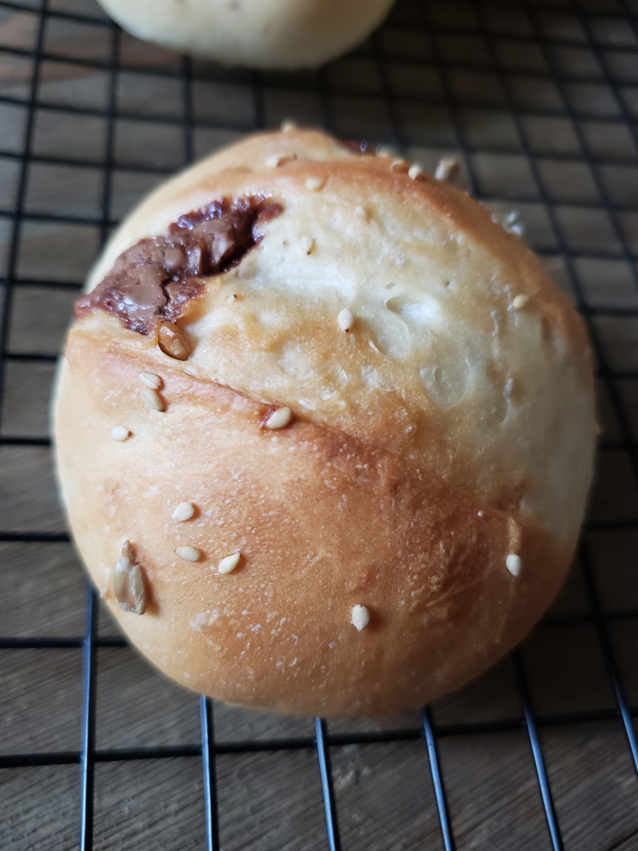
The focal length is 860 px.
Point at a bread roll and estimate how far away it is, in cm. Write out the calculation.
Location: (322, 429)
Opposite edges: (258, 135), (386, 709)
Apparent size = sqrt((386 - 258)^2 + (709 - 135)^2) = 588 px
Actual size: about 7.9 cm
Depth = focal length * actual size / apparent size = 860 * 7.9 / 588 = 11.6 cm
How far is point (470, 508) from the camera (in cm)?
11.3
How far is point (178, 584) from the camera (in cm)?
11.1
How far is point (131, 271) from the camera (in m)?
0.122
